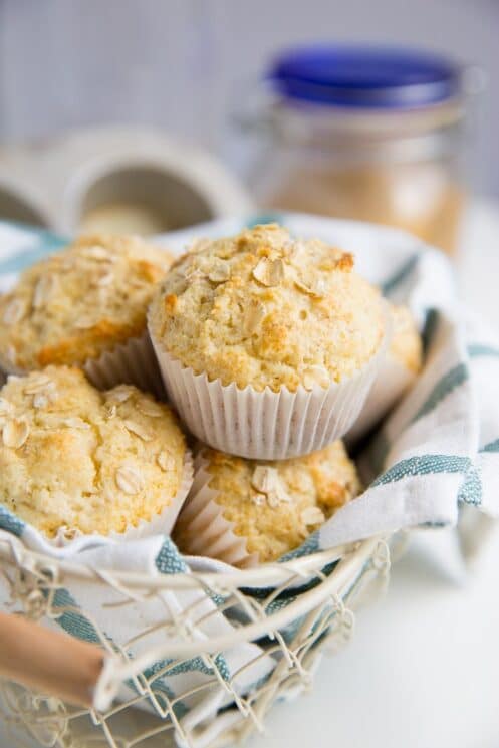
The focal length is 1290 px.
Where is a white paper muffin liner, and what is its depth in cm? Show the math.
Location: (266, 410)
Edges: (172, 402), (358, 412)
Size in the image = √((358 - 172)² + (412 - 402)²) = 186 px
Real size ≈ 5.7 cm
Distance from the camera = focal length × real size / size in the image = 1290 × 5.7 / 186 = 39.5 cm
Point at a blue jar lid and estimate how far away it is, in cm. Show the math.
Location: (365, 76)
Edges: (269, 72), (460, 80)
Size in the image = √((460 - 269)² + (80 - 72)²) = 191 px
Real size ≈ 9.3 cm
Distance from the camera = focal length × real size / size in the image = 1290 × 9.3 / 191 = 62.8 cm
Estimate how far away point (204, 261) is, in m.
0.397
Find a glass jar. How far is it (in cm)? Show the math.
Location: (362, 139)
Edges: (250, 106), (461, 165)
Size in the image = √((461 - 250)² + (165 - 106)²) = 219 px
Real size ≈ 10.8 cm
Distance from the camera = focal length × real size / size in the image = 1290 × 10.8 / 219 = 63.6 cm
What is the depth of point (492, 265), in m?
0.707
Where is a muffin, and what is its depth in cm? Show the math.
Location: (267, 341)
Edges: (167, 275), (361, 404)
Size in the image = √((361 - 167)² + (404 - 275)²) = 233 px
Real size ≈ 7.0 cm
Distance from the camera = focal length × real size / size in the image = 1290 × 7.0 / 233 = 38.8 cm
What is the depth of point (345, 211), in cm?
63.6
